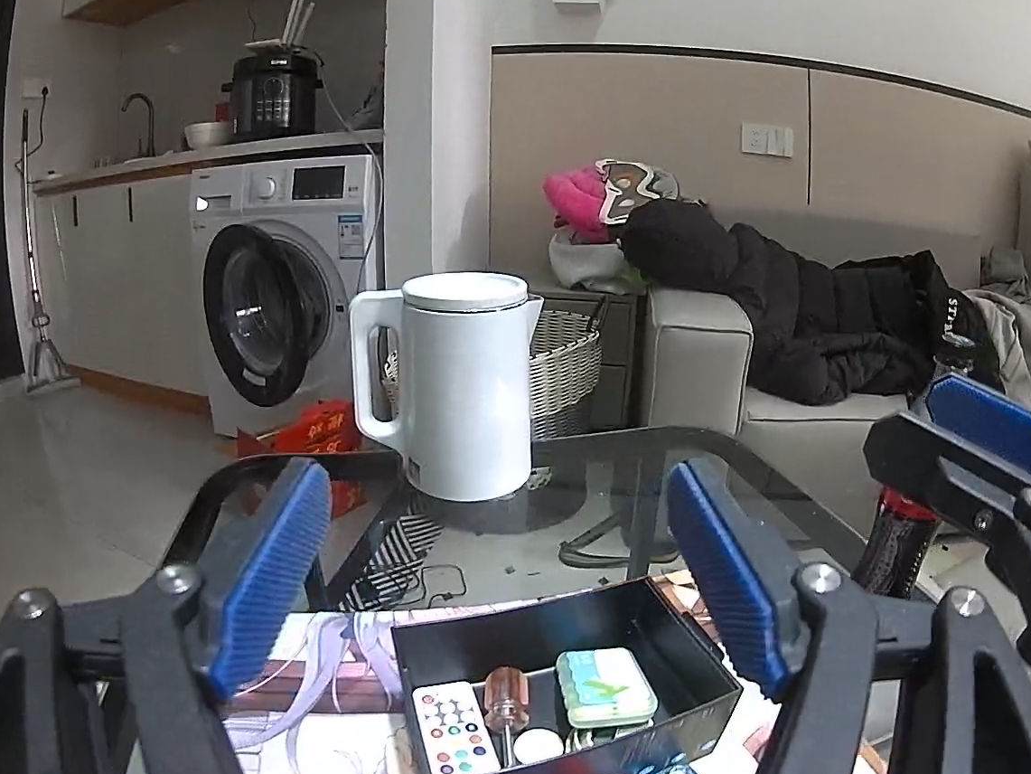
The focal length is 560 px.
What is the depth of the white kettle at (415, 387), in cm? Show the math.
Real size ≈ 19.1 cm
Endpoints: (352, 387), (529, 387)
Size in the image = 529 - 352 = 177 px
Distance from the camera = focal length * real size / size in the image = 560 * 19.1 / 177 = 60.4 cm
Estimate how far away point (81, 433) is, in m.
1.52
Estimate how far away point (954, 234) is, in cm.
140.2
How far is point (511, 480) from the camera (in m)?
0.60
